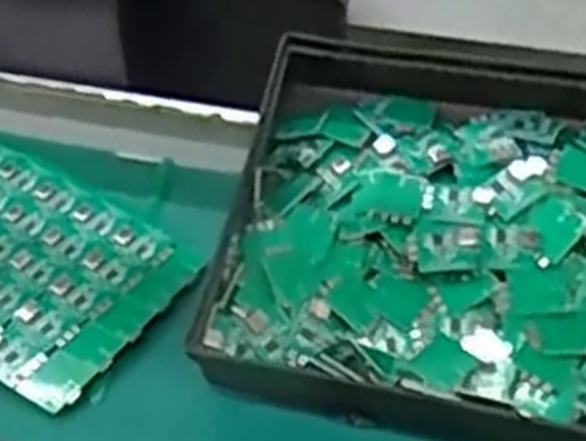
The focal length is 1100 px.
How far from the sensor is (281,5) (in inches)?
26.48

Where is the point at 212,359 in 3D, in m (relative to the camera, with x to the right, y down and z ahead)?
(-0.032, 0.055, 0.441)

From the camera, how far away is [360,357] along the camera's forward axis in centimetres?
43.9

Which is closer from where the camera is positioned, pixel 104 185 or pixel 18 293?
pixel 18 293

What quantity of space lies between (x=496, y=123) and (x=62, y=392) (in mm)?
225

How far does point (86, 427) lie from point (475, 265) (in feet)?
0.563

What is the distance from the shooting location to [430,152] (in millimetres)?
493

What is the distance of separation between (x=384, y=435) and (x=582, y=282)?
0.329 feet

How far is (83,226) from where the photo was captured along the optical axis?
520 millimetres

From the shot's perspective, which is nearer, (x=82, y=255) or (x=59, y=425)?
(x=59, y=425)

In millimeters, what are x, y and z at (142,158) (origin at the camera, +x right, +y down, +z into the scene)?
(-79, -32, 570)

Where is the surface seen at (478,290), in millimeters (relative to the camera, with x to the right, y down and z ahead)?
(75, 28, 456)

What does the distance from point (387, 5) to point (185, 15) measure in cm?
12.9

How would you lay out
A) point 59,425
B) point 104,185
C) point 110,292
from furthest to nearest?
point 104,185
point 110,292
point 59,425

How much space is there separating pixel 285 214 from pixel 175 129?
10.4 centimetres

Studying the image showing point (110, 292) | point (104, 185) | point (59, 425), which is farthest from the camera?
point (104, 185)

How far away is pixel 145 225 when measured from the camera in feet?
1.717

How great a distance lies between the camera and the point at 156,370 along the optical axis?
1.517ft

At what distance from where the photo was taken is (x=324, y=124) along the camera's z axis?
507 mm

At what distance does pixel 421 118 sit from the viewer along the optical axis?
1.673 ft

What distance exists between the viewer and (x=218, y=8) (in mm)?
684

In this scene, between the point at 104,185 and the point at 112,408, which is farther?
the point at 104,185

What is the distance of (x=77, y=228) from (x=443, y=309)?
0.584 feet
